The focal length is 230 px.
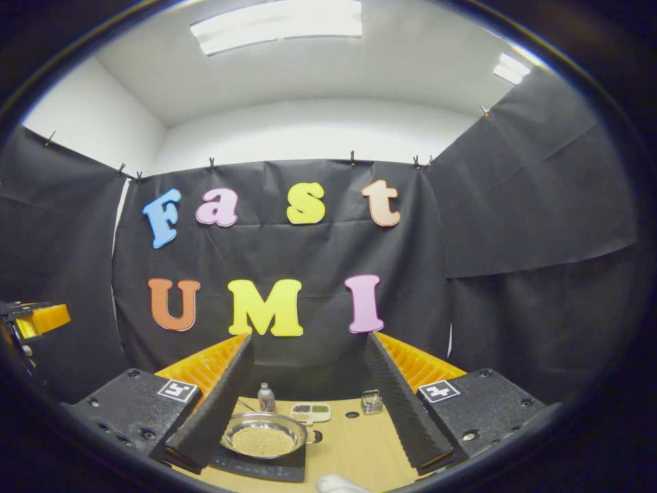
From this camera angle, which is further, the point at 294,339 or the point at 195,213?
the point at 195,213

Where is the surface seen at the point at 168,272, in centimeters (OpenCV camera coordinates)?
(-80.8, 14.5, 89.8)

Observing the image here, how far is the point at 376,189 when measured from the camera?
114.6 cm

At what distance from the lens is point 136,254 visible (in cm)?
89.4

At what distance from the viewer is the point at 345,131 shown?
1566 millimetres

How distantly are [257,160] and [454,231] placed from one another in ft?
3.983

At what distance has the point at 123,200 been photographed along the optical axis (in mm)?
999

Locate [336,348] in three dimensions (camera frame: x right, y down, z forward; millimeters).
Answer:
(43, 493, 858)

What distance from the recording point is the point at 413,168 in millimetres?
1225

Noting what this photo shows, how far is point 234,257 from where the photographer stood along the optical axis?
96.6 centimetres

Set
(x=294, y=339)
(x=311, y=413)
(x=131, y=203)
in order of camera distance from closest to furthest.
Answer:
1. (x=311, y=413)
2. (x=294, y=339)
3. (x=131, y=203)

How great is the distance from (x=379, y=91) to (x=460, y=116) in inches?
41.95

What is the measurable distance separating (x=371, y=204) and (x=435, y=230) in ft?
1.222

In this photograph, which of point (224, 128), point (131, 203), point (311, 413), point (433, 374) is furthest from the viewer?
point (224, 128)

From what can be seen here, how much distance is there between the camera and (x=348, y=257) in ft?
3.251

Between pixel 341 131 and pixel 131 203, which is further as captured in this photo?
pixel 341 131

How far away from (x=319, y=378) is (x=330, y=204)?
37.43 inches

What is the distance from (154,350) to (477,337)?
152.2 cm

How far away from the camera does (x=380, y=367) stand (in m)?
0.110

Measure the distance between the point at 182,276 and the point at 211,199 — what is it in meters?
0.501

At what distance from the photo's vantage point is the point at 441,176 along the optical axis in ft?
3.486

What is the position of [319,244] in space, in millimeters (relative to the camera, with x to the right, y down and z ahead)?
(-39, -9, 1020)

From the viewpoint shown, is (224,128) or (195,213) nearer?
(195,213)
